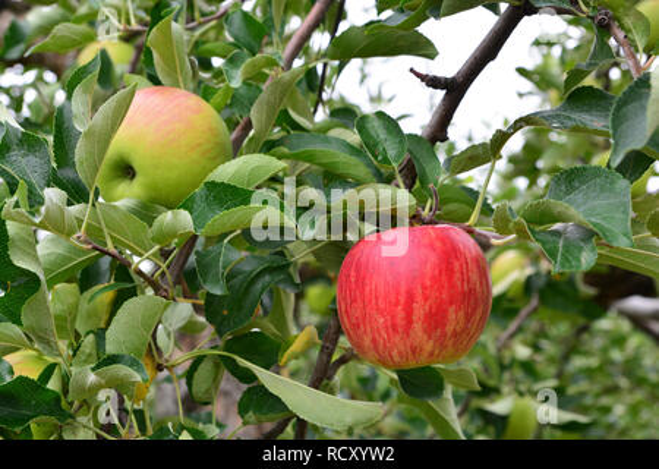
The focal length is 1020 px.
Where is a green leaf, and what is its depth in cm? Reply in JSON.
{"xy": [317, 402], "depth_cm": 50.2}
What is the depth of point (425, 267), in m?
0.496
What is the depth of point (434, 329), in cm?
49.7
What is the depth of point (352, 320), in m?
0.517
